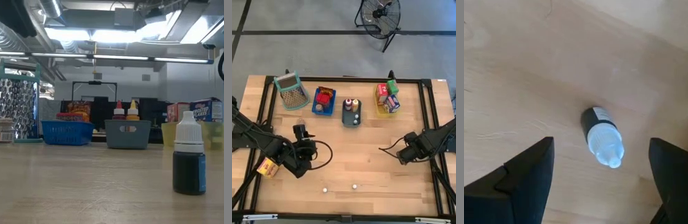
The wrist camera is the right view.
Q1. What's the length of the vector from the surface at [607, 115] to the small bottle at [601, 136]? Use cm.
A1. Roughly 2.2 cm.

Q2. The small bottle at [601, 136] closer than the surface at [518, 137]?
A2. Yes.

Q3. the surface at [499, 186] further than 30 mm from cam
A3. Yes.

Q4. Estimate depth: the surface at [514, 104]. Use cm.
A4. Somewhere near 13.7 cm.

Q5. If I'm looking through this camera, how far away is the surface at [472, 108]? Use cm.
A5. Roughly 13.5 cm.

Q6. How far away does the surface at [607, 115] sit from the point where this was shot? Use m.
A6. Approximately 0.134 m.

